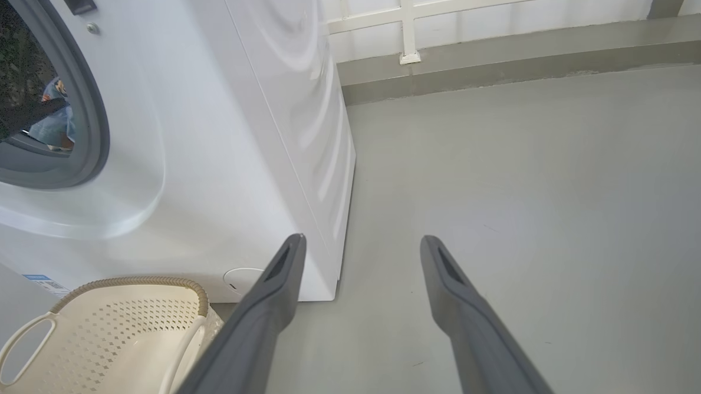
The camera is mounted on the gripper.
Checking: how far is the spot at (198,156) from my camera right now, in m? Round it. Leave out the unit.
0.27
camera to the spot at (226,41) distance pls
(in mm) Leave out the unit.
223
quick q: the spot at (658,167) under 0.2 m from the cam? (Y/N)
N
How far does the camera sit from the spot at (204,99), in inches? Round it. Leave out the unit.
9
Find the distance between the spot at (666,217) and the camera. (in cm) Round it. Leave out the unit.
44
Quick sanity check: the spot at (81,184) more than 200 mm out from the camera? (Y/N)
Y
